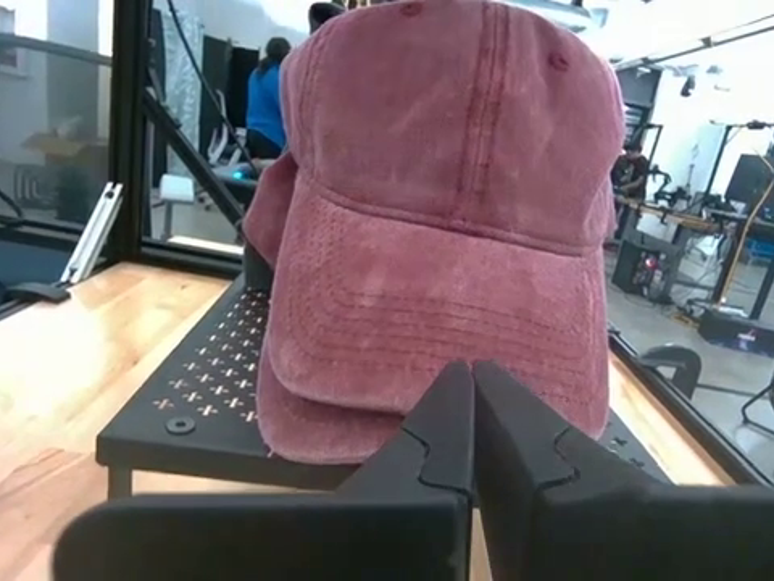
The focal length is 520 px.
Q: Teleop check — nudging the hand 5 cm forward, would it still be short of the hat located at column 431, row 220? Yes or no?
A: yes
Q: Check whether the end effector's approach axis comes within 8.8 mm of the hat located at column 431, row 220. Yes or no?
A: no
